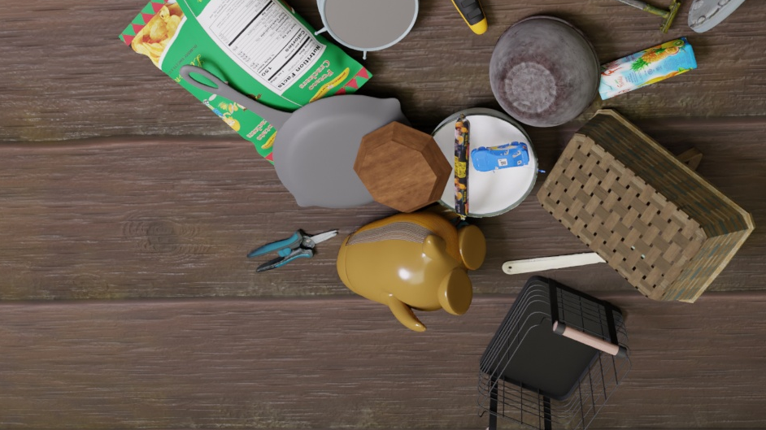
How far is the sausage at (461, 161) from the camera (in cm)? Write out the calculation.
Edge pixels: (461, 115), (461, 218)
True size across the line of sight: about 13.2 cm
Apparent size = 218 - 115 = 103 px
Focal length: about 750 px
Distance = focal length * true size / apparent size = 750 * 13.2 / 103 = 96.1 cm
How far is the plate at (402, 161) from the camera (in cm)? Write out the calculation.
Edge pixels: (358, 147), (446, 185)
True size across the line of sight: about 12.4 cm
Apparent size = sqrt((446 - 358)^2 + (185 - 147)^2) = 96 px
Distance = focal length * true size / apparent size = 750 * 12.4 / 96 = 96.9 cm
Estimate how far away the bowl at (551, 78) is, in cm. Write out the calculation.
Edge pixels: (544, 15), (544, 127)
True size across the line of sight: about 14.0 cm
Apparent size = 127 - 15 = 112 px
Distance = focal length * true size / apparent size = 750 * 14.0 / 112 = 93.8 cm
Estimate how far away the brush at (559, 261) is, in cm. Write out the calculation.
Edge pixels: (501, 269), (602, 258)
True size across the line of sight: about 15.1 cm
Apparent size = sqrt((602 - 501)^2 + (269 - 258)^2) = 102 px
Distance = focal length * true size / apparent size = 750 * 15.1 / 102 = 111.0 cm
